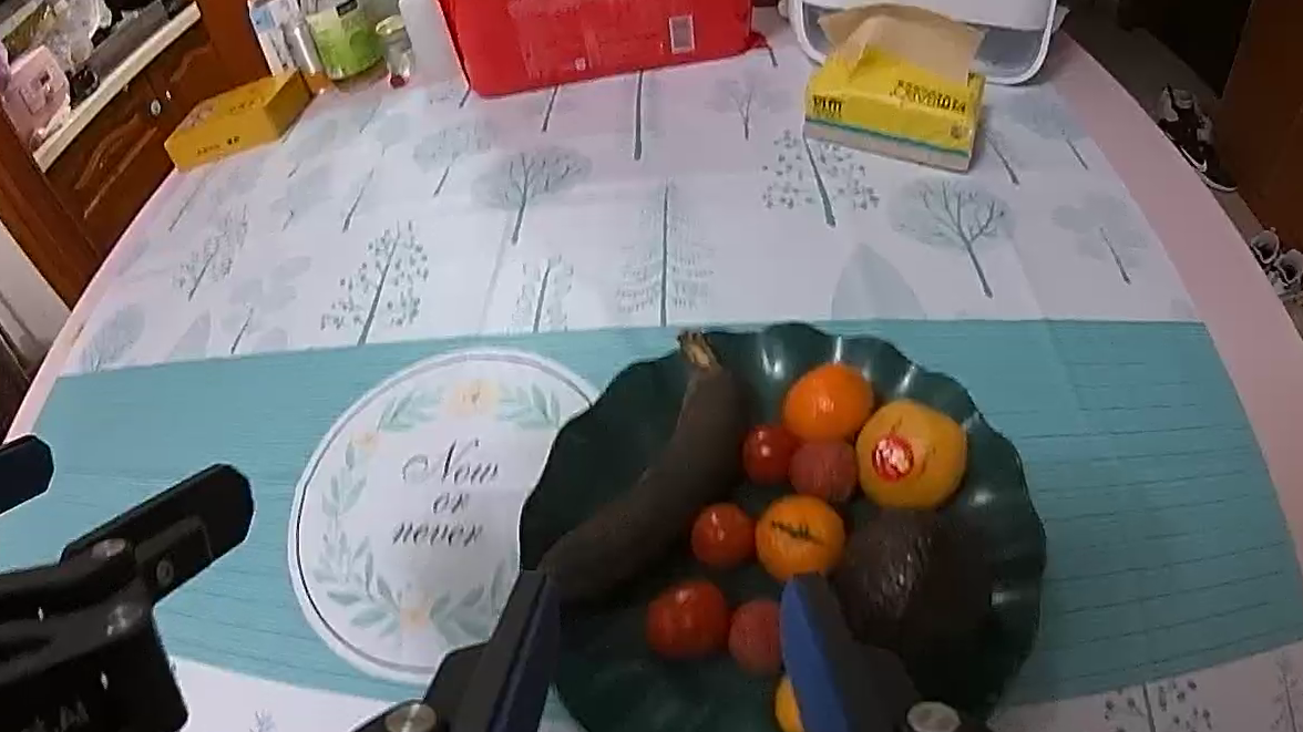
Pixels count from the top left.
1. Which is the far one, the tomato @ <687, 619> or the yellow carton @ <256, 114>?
yellow carton
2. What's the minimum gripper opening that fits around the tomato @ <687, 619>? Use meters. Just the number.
0.033
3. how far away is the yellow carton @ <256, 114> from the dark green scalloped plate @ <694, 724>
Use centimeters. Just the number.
75.1
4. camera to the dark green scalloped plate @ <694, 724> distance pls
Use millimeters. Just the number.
254
